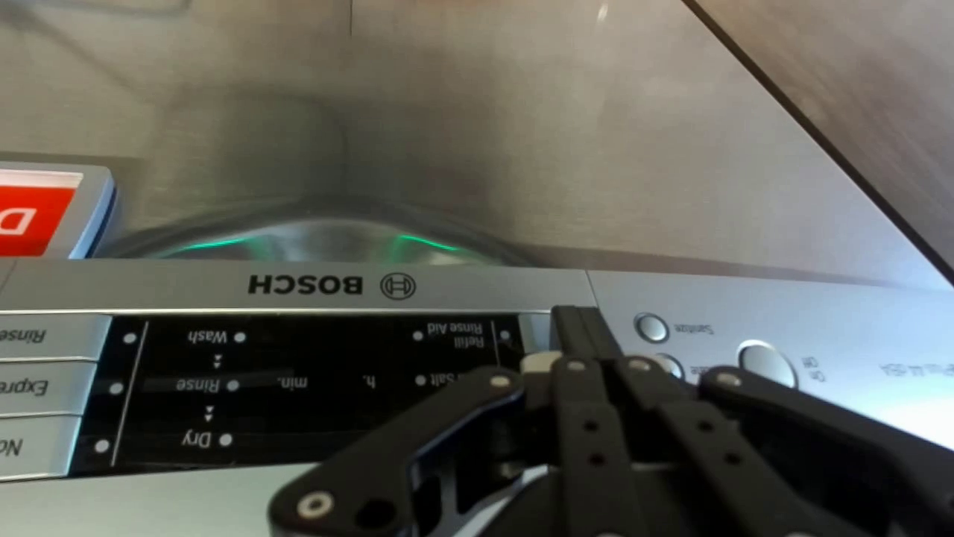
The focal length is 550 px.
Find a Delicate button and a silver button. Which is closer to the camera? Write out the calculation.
Delicate button: at (763, 360), depth: about 19.7 cm
Silver button: at (38, 438), depth: about 13.4 cm
Depths: 13.4 < 19.7
Answer: silver button
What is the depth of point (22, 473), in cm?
12.9
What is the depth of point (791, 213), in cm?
28.3
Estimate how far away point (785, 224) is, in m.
0.274
